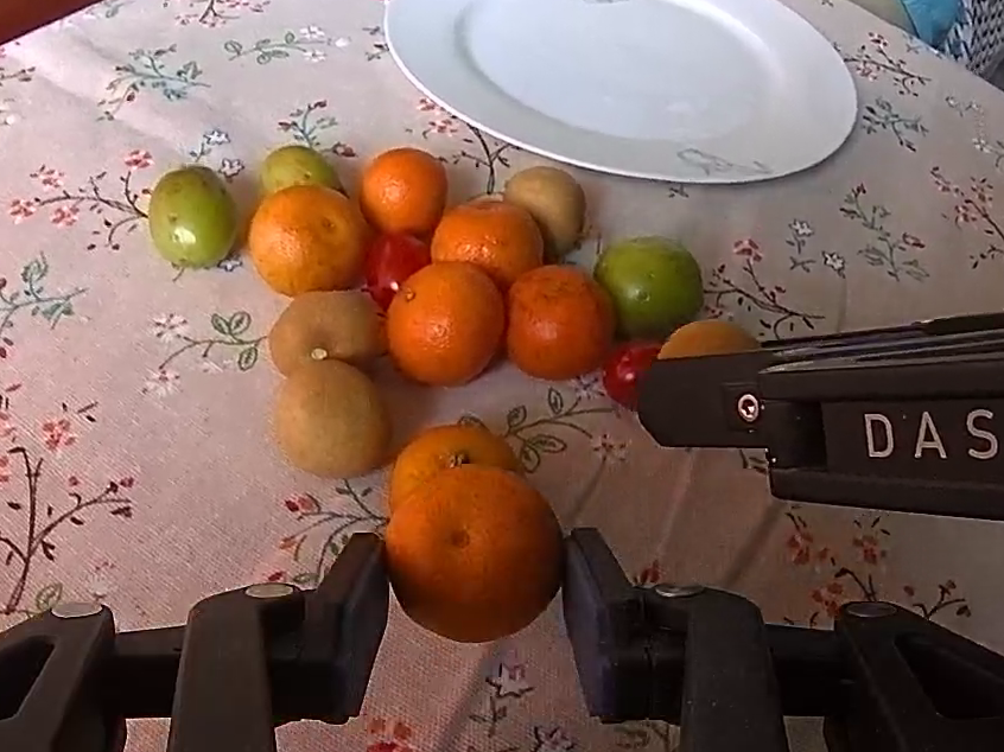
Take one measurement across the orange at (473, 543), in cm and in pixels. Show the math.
Real span ≈ 3.0 cm
Edge pixels: (473, 466), (473, 642)
Span in the image = 642 - 466 = 176 px
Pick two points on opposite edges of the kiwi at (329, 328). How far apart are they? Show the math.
Real span ≈ 3.0 cm
Edge pixels: (269, 338), (381, 321)
Span in the image = √((381 - 269)² + (338 - 321)²) = 113 px
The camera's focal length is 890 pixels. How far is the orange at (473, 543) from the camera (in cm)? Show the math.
Distance = focal length · real span / span in the image = 890 · 3.0 / 176 = 15.2 cm
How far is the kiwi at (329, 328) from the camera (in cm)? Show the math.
Distance = focal length · real span / span in the image = 890 · 3.0 / 113 = 23.6 cm
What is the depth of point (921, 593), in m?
0.21
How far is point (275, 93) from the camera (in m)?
0.33
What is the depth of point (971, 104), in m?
0.38
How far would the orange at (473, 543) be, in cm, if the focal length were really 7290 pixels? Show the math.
Distance = focal length · real span / span in the image = 7290 · 3.0 / 176 = 124.3 cm
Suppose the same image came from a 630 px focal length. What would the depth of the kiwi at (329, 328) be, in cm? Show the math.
Distance = focal length · real span / span in the image = 630 · 3.0 / 113 = 16.7 cm
